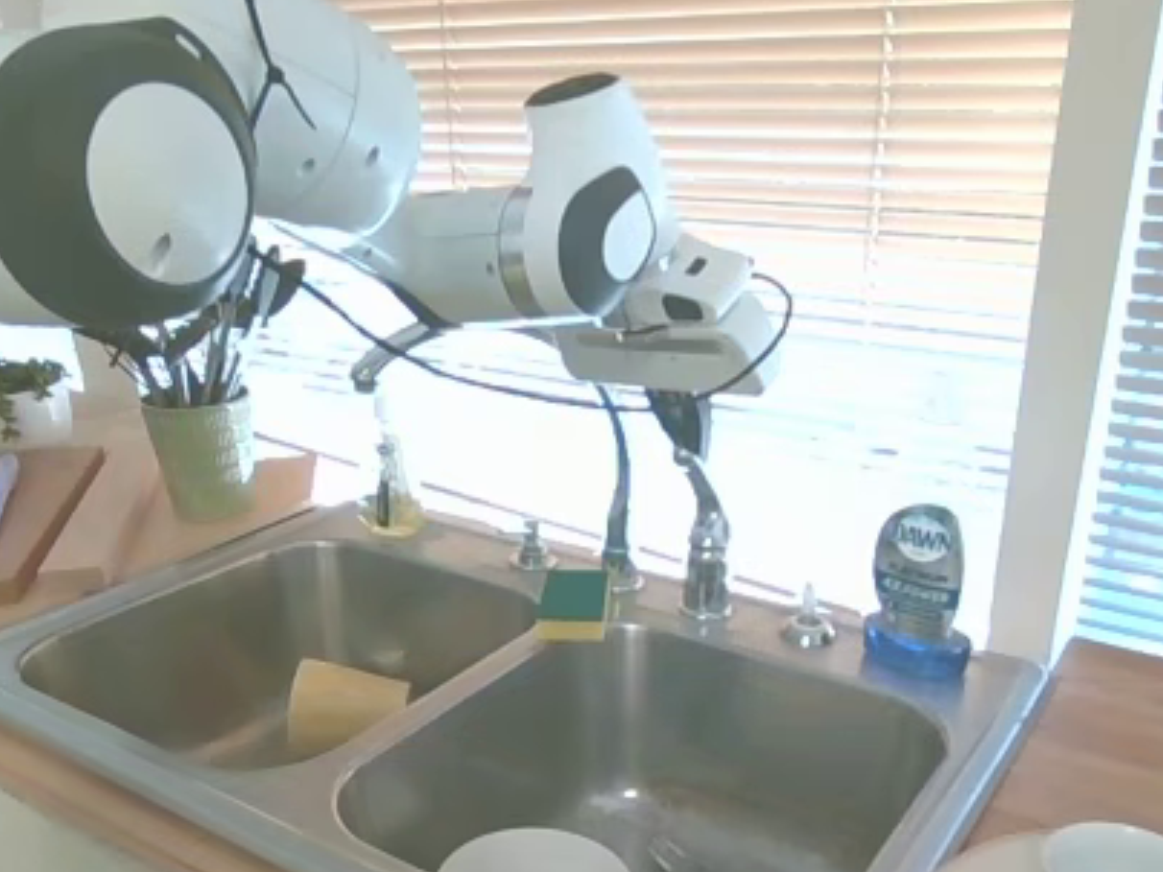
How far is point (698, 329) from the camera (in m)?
0.840
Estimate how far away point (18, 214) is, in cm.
37.8
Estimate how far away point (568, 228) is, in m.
0.719
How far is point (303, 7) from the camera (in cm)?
50.4
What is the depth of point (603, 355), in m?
0.937
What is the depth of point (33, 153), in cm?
37.0
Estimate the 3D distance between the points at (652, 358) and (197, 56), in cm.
51.0
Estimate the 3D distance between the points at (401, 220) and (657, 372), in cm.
25.6
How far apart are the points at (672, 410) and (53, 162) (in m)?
0.631
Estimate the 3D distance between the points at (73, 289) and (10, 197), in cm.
3.5
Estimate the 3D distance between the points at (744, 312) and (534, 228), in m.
0.190
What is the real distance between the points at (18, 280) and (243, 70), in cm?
14.9
